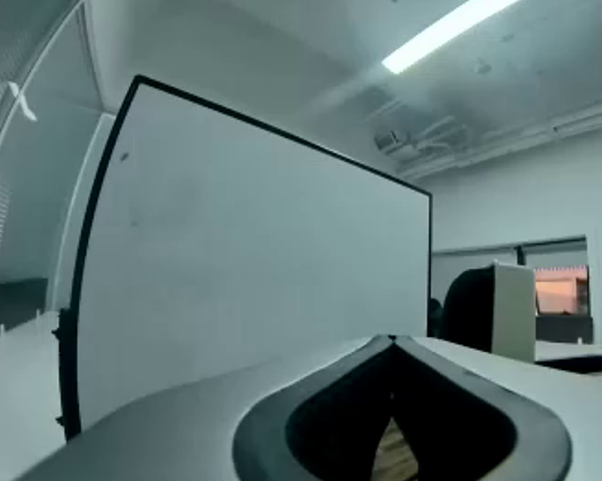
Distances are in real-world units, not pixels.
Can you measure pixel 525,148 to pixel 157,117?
approx. 122.7 inches
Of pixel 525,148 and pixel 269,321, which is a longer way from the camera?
pixel 525,148
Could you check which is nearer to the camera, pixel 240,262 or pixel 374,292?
pixel 240,262
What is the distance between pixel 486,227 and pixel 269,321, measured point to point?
approx. 111.8 inches
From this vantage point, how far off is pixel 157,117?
approx. 26.2 inches
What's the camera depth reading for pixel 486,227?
approx. 103.6 inches
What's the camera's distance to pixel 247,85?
approx. 101.3 inches
